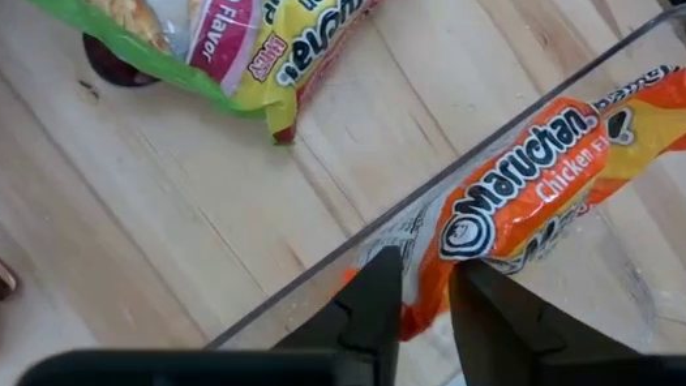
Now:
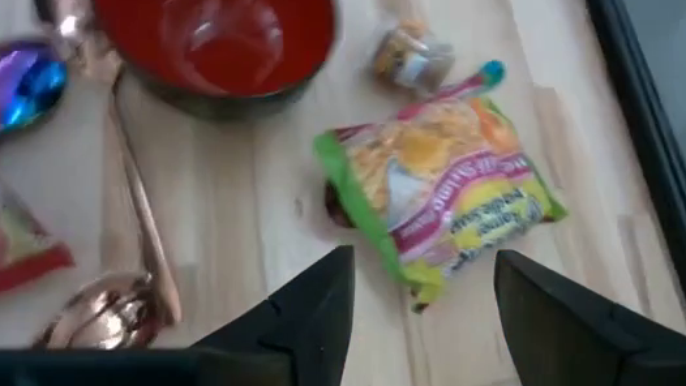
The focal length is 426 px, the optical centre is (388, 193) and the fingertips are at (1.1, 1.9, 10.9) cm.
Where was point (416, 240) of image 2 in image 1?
[226, 56]
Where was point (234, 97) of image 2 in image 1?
out of view
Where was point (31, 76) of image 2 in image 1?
out of view
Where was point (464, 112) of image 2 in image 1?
out of view
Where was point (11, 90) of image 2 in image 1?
out of view
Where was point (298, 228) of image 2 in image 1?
[102, 116]
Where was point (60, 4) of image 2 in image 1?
out of view
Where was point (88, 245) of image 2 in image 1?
out of view
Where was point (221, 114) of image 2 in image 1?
out of view
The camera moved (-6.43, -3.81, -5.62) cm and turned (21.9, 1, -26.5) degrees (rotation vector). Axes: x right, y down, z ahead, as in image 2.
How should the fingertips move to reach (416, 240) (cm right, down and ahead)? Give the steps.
In image 1: (226, 56)
Lens distortion: small
Corrected for the turn = (226, 56) rotated by (-21.9, -1, 26.5) degrees = (267, 163)
Shift in x = 267 - 416 = -149 px
Pixels from centre = 267 - 388 = -121 px
Depth = (focal length * move right - pixels from centre * move ahead) / shift = (426 * (-6.43) - (-121) * (-5.62)) / (-149) = (-2739.18 - 680.02) / (-149) = -3419.2 / (-149) = 22.9 cm
Right of the camera = (x - centre x) * depth / focal length = (416 - 388) * 22.9 / 426 = 1.5 cm
Down from the camera = (y - centre y) * depth / focal length = (240 - 193) * 22.9 / 426 = 2.5 cm
Offset = (right, down, depth) - fingertips = (1.5, 2.5, 22.9) - (1.1, 1.9, 10.9) = (0.4, 0.6, 12.0) cm
Between the fingers? no
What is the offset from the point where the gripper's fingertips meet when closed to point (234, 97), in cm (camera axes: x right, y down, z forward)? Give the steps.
In image 1: out of view, so can't triangulate
Depth ~ 18.9 cm
Right of the camera = (x - centre x) * depth / focal length = (234 - 388) * 18.9 / 426 = -6.8 cm
Down from the camera = (y - centre y) * depth / focal length = (97 - 193) * 18.9 / 426 = -4.3 cm
Offset = (right, down, depth) - fingertips = (-6.8, -4.3, 18.9) - (1.1, 1.9, 10.9) = (-7.9, -6.2, 8.0) cm
Between the fingers? no
